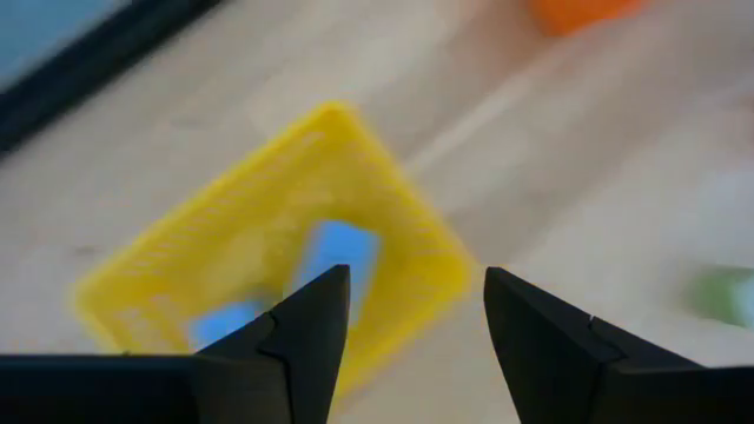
1. Relative to where the hand is now, is the yellow tray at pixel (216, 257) left or right?
left
2. How far forward, along the gripper's axis, is the yellow tray from the tips of the jaws? No need to be exact. Spell it out.
eleven centimetres
3. The light blue block at pixel (344, 245): how far in front of the fingers, along the direction the hand points? No need to be exact. Spell it out.
seven centimetres
4. You're trying to reach the light blue block at pixel (344, 245). Move left or right?
left
